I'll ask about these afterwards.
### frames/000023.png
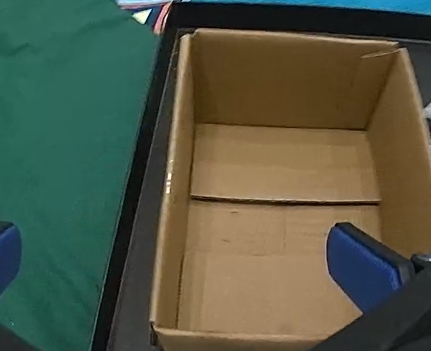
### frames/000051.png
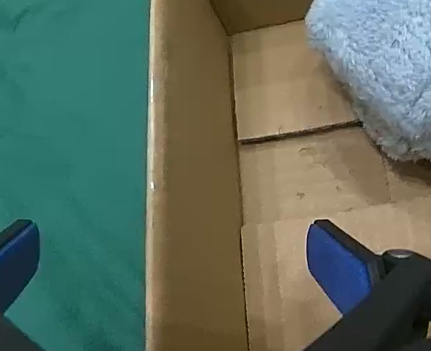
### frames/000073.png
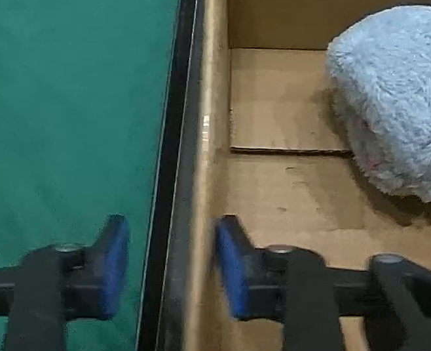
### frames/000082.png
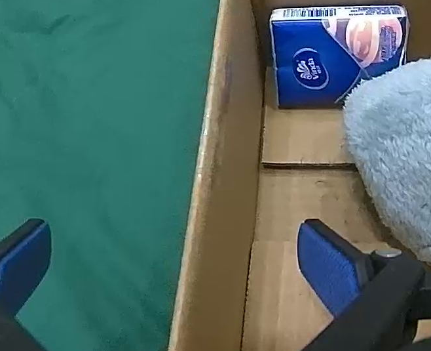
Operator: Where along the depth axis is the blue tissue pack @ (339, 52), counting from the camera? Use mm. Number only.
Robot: 239
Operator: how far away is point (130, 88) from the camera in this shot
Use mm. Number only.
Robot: 332
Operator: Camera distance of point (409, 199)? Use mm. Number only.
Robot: 184
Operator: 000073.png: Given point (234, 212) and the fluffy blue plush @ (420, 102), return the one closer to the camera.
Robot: fluffy blue plush @ (420, 102)
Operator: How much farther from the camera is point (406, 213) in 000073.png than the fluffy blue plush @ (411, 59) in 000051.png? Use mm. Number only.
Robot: 78
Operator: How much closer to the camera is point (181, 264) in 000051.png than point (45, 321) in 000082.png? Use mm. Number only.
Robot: 109
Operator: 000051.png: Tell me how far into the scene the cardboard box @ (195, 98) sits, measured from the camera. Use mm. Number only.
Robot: 195
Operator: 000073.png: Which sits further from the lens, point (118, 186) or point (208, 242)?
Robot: point (118, 186)
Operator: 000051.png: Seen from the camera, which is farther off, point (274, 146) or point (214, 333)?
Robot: point (274, 146)
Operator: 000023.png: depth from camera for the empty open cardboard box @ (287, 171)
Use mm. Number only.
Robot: 360
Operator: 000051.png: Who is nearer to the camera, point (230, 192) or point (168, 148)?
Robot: point (168, 148)
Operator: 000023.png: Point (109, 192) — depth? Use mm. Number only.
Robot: 374
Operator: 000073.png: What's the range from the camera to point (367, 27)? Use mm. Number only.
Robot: 201
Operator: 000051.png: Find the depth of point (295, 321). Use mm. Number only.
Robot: 208
